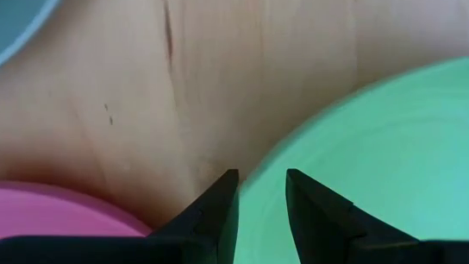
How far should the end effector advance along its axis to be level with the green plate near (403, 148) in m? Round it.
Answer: 0.04 m.
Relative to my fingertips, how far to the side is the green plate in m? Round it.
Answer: 0.08 m right.
